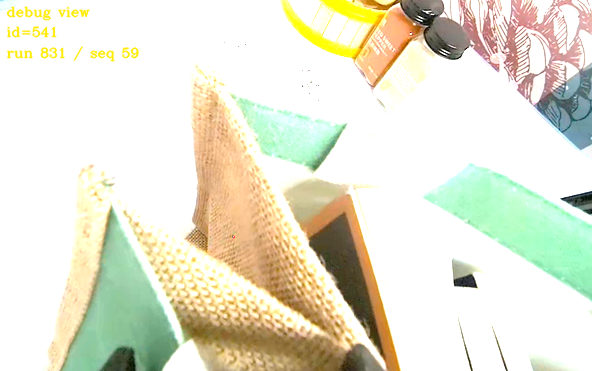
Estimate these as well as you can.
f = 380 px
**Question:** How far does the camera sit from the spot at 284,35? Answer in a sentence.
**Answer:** In this image, the depth of the spot at 284,35 is roughly 466 millimetres.

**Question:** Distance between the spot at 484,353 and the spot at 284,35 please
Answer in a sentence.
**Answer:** The segment joining the spot at 484,353 and the spot at 284,35 has a length of 397 millimetres.

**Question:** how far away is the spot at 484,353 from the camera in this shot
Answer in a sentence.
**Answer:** The camera sees the spot at 484,353 at a depth of 155 millimetres.

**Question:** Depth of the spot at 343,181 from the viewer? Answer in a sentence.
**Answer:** The range from the camera to the spot at 343,181 is 142 millimetres.

